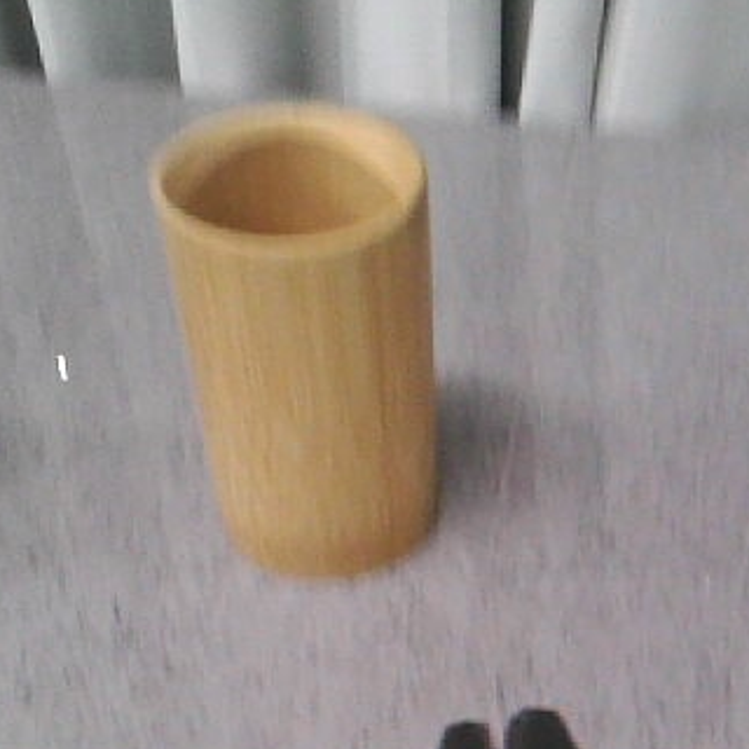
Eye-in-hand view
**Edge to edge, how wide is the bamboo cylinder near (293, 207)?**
0.07 m

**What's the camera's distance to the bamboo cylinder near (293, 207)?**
0.38 m

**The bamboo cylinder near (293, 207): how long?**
0.15 m

